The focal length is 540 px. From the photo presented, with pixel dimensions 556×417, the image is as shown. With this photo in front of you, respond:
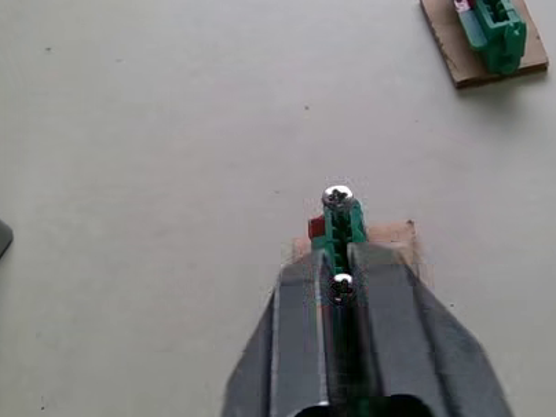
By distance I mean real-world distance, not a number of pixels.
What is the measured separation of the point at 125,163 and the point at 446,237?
0.088 meters

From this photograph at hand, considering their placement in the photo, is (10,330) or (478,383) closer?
(478,383)

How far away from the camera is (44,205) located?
5.88 inches

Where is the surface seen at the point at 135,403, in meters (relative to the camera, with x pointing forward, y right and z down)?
(0.112, -0.030, 0.041)

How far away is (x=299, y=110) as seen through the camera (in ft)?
0.482

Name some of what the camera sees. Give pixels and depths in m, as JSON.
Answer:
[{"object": "small green terminal block", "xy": [340, 226], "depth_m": 0.107}]

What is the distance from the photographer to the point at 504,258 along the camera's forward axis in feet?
0.364

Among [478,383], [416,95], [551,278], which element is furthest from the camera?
[416,95]

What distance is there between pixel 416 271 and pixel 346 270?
0.020m

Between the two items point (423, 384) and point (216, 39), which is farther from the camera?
point (216, 39)

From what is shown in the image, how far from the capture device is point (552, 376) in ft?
0.317

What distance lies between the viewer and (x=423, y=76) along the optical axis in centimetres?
14.4

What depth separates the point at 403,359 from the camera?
0.065m

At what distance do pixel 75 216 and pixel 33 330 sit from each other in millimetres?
32

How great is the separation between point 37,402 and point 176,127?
0.078 metres

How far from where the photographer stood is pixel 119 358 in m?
0.119

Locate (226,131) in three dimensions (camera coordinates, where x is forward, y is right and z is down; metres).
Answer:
(0.149, -0.014, -0.021)

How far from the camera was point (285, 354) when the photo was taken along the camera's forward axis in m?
0.069
